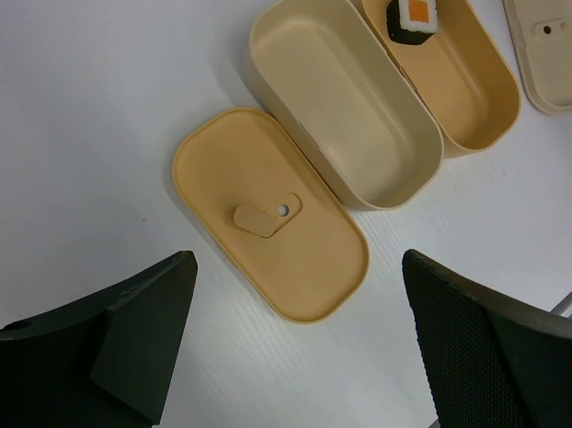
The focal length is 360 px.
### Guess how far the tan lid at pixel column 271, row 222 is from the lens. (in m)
approximately 0.294 m

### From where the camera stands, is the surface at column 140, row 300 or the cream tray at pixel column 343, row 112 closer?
the surface at column 140, row 300

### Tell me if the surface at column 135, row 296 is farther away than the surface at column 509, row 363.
yes

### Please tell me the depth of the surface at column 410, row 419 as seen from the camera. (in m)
approximately 0.329 m

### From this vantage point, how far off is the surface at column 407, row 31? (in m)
approximately 0.322 m

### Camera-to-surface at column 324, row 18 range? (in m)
approximately 0.309 m

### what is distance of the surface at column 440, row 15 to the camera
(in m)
approximately 0.343 m

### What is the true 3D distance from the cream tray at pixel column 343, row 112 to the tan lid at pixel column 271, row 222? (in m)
approximately 0.121 m

